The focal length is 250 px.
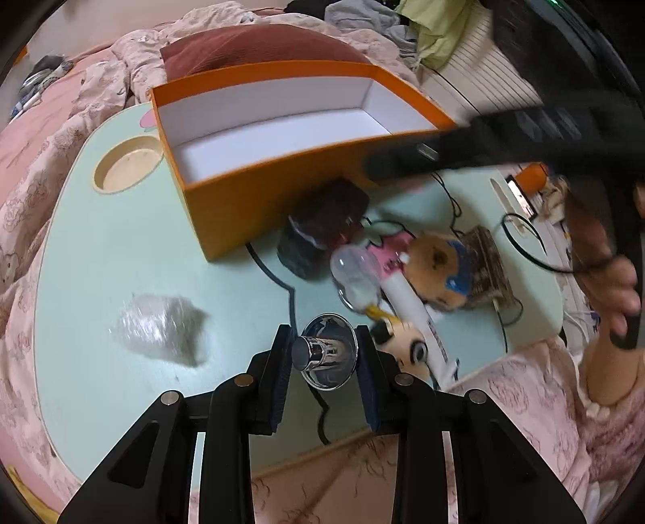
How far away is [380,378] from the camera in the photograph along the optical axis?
0.258ft

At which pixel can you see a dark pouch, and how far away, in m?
(323,229), 0.130 m

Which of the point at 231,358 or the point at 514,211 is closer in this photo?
the point at 231,358

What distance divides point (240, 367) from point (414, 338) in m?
0.096

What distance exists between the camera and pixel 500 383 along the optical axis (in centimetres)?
13.2

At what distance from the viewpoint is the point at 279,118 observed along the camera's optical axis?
21.8 centimetres

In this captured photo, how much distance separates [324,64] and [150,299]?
25.6cm

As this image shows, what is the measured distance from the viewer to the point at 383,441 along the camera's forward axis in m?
0.119

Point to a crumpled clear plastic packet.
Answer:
(162, 331)

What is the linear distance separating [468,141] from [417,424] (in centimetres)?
9.7

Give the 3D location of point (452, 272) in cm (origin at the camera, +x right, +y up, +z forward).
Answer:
(8.8, -0.2, 14.9)

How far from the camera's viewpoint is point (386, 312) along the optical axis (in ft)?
0.517

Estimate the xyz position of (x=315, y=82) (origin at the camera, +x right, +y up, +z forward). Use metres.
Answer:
(-0.005, 0.195, 0.205)

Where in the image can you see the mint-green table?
[100, 262]

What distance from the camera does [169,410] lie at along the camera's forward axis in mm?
56

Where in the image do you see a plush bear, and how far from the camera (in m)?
(438, 265), 0.151 m

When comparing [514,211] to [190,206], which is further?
[514,211]

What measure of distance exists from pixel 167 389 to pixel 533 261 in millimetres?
402

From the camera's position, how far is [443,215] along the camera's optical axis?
8.55 inches

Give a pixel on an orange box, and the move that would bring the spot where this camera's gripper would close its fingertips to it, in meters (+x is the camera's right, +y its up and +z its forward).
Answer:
(250, 202), offset (-0.035, 0.069, -0.013)

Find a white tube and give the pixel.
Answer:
(411, 306)

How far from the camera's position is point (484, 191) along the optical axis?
266 millimetres

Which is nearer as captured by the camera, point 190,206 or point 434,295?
point 190,206
